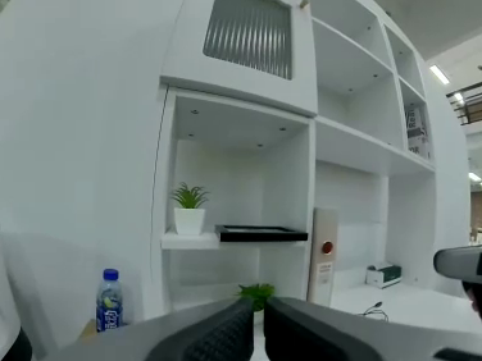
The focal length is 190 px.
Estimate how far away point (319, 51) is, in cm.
52.0
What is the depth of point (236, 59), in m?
0.305
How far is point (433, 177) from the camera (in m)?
0.657
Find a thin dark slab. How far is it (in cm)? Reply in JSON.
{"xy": [263, 234], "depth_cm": 30.8}
